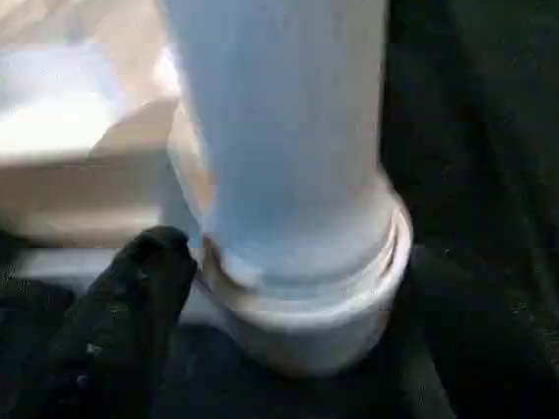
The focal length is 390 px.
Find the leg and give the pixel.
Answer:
(288, 128)

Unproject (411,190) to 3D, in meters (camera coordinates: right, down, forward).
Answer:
(0.057, -0.008, 0.168)

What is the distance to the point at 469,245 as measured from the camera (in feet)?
0.470

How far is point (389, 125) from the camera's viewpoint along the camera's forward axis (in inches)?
8.08

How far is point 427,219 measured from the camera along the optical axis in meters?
0.155

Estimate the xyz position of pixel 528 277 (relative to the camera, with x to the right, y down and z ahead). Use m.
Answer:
(0.084, 0.023, 0.132)

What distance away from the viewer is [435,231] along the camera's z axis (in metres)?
0.150

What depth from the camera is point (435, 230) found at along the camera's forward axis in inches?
5.91

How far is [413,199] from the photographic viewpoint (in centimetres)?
16.4

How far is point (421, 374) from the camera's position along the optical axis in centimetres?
11.2

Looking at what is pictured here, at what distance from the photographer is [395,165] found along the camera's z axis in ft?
0.593
